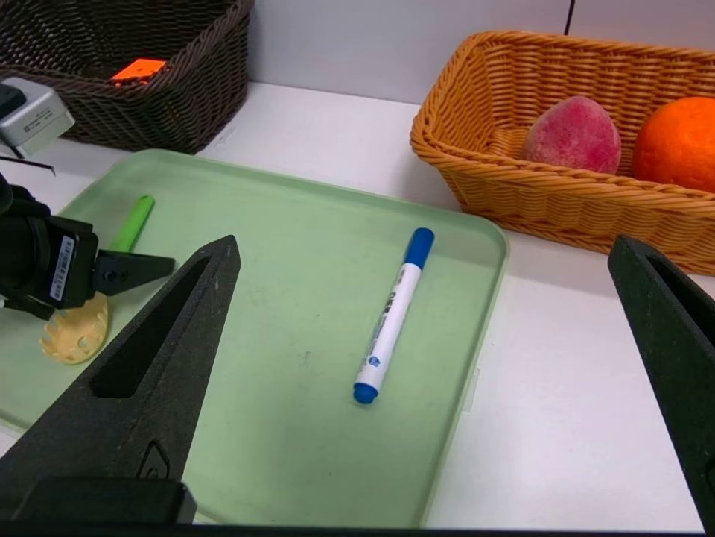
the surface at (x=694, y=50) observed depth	37 cm
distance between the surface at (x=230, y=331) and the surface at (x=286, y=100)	32 cm
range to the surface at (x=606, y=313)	34 cm
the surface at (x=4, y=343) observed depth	36 cm
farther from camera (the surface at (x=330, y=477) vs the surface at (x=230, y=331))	The surface at (x=230, y=331)
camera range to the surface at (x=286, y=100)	56 cm
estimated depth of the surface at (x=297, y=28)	52 cm
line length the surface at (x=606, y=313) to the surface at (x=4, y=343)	44 cm
